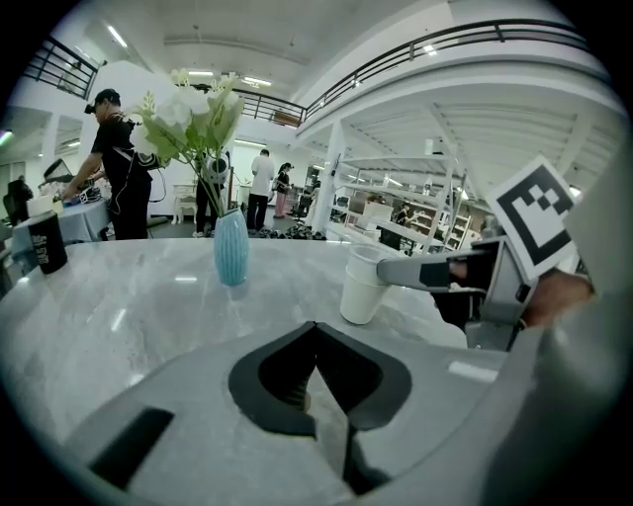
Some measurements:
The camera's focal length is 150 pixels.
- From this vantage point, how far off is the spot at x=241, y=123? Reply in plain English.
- That's 3.072 m.
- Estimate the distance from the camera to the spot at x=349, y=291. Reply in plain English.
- It's 0.205 m away.
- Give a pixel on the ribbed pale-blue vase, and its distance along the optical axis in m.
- x=232, y=250, 0.207 m
